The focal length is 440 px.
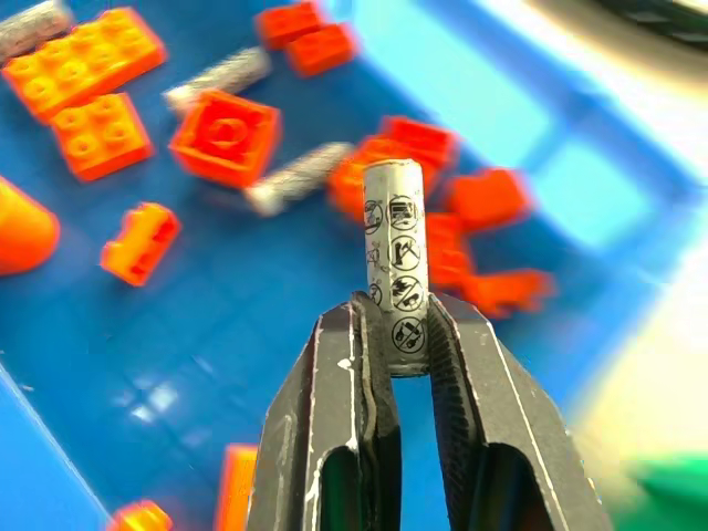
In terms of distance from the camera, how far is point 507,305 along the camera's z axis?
0.541 ft

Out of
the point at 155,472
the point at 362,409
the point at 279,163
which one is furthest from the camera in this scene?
the point at 279,163

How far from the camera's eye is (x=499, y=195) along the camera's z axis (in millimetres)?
171

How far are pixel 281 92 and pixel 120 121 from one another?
7.2cm

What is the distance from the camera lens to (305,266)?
177mm

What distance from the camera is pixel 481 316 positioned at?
0.271 ft

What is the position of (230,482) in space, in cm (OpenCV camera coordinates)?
(-3.9, 7.1, 14.2)

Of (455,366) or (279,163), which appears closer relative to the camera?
(455,366)

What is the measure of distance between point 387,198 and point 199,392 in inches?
4.32

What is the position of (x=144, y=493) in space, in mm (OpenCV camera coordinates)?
(-69, 77, 145)

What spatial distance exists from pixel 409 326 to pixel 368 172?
0.04 meters

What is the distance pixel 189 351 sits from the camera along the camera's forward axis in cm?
16.4

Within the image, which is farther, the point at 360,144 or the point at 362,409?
the point at 360,144

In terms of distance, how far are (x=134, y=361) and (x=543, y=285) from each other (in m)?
0.16

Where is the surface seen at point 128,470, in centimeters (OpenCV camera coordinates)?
(-7.5, 7.0, 14.8)

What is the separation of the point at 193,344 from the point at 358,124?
11.9 centimetres

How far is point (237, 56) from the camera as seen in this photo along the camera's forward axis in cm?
20.0

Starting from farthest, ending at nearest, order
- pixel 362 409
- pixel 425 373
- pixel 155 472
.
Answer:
pixel 155 472
pixel 425 373
pixel 362 409

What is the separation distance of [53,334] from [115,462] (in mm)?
54

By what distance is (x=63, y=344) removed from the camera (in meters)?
0.16

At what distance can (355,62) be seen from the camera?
208mm

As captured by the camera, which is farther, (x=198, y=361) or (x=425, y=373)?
(x=198, y=361)

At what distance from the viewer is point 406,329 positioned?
9.2 centimetres
